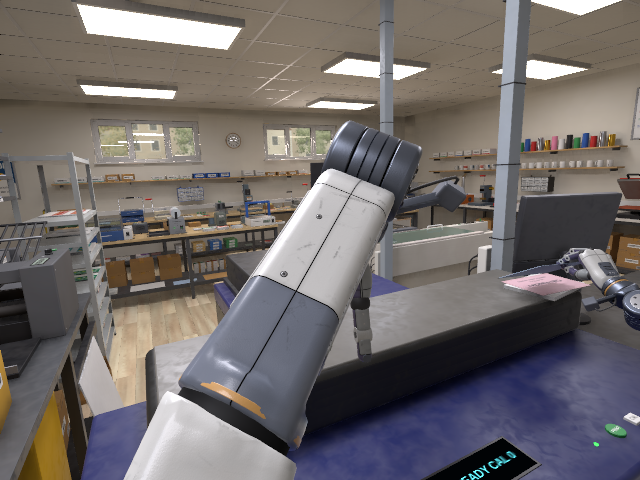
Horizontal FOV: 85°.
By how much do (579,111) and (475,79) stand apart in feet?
5.478

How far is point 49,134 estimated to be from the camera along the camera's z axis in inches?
223.10

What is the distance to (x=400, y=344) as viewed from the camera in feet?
2.637

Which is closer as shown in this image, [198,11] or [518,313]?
[518,313]

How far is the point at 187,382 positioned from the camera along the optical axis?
0.530 ft

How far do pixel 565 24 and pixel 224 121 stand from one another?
5.470 m

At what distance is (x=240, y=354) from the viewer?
171 mm

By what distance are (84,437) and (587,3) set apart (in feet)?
13.702

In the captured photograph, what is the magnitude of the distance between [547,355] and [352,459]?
675 mm

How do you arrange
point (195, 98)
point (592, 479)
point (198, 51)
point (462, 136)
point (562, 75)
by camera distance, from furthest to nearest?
point (462, 136) > point (195, 98) > point (562, 75) > point (198, 51) > point (592, 479)

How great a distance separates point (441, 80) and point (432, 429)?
17.927 ft

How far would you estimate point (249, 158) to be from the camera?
23.497 feet

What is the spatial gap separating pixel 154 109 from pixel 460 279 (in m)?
6.573

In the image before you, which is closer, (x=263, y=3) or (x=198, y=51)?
(x=263, y=3)

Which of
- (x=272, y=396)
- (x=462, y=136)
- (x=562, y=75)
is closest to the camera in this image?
(x=272, y=396)

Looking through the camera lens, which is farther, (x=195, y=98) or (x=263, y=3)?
(x=195, y=98)

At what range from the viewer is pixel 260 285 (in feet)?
0.640

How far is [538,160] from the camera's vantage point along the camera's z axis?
5930 mm

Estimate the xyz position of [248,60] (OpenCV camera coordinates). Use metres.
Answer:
(-0.803, -2.016, 3.953)

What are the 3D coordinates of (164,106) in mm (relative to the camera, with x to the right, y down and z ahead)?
(-2798, -2402, 6335)

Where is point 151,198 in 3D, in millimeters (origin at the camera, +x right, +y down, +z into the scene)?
(-2978, -733, 6222)

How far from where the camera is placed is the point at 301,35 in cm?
328.4

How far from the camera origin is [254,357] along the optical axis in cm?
17.1
